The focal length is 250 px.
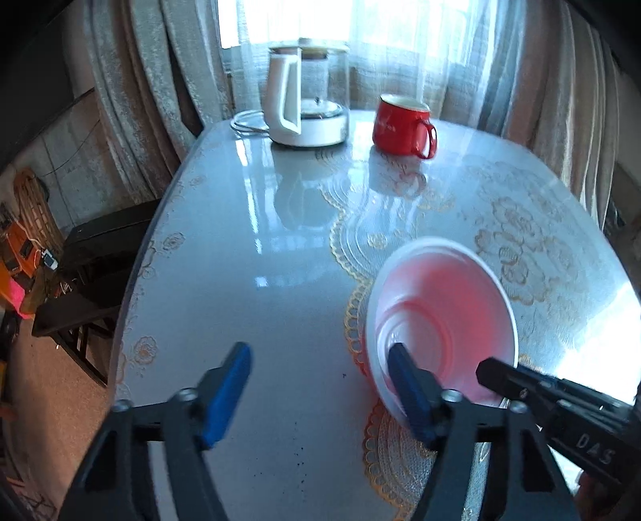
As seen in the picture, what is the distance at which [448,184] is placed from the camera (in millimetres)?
299

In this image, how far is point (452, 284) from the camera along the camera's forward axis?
0.16 metres

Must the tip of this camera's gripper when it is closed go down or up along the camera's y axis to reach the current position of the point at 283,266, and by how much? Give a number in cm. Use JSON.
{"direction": "up", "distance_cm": 4.6}

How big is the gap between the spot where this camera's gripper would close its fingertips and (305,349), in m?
0.04

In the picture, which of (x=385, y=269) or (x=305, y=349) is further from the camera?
(x=305, y=349)

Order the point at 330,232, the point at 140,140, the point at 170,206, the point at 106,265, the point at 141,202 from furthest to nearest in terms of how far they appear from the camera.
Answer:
the point at 141,202 > the point at 106,265 > the point at 140,140 > the point at 170,206 > the point at 330,232

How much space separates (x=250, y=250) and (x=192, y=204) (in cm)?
11.9

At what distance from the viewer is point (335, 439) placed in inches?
5.21

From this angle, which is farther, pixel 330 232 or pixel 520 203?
pixel 520 203

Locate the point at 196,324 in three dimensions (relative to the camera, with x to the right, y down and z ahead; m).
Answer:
(-0.096, 0.035, 0.177)

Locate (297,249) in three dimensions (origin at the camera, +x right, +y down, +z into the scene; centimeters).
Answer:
(-1.9, -2.8, 22.1)

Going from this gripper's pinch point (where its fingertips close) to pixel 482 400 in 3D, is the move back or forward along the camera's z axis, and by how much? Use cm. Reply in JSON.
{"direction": "back", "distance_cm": 1.9}

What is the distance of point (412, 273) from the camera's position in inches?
6.43

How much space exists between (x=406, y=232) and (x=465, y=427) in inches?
8.22

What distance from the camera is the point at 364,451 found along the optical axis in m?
0.13

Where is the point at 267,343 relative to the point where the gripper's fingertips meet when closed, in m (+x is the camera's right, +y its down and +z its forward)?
(-0.037, 0.011, 0.040)

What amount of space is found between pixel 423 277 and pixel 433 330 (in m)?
0.04

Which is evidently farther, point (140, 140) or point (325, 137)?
point (140, 140)

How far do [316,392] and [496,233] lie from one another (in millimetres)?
276

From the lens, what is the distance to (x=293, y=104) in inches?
10.26

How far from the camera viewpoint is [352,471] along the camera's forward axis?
11.9cm

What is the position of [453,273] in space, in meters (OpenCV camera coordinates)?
(0.096, -0.004, 0.157)

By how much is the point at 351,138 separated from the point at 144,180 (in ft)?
2.79

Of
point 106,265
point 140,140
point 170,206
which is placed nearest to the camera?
point 170,206

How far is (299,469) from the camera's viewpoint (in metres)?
0.12

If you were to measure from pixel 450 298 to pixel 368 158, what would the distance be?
0.25 meters

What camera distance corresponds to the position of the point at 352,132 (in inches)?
15.08
